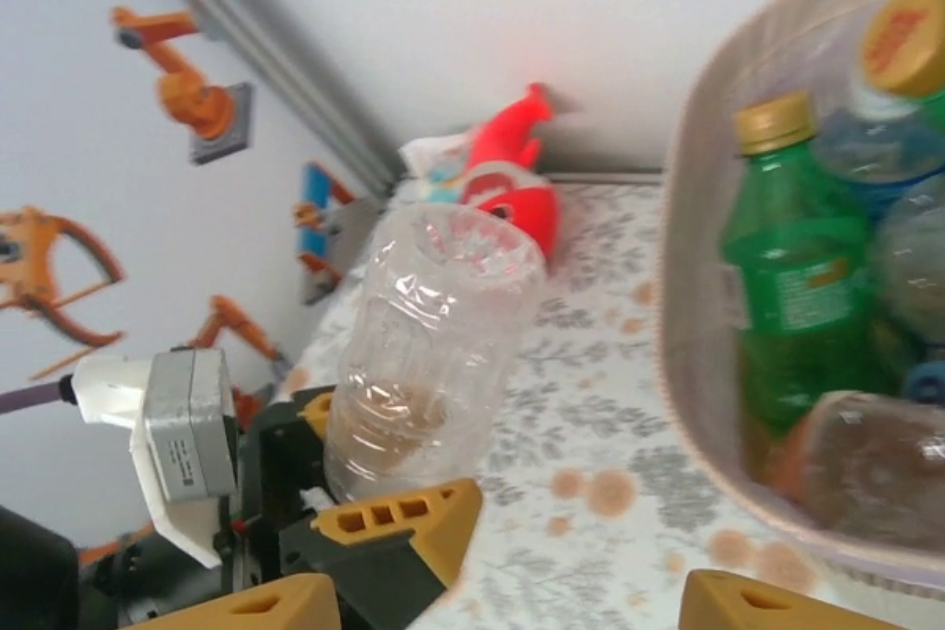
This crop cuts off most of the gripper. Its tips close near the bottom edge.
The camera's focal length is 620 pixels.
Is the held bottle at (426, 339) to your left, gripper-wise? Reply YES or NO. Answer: YES
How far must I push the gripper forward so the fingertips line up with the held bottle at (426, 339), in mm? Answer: 145 mm
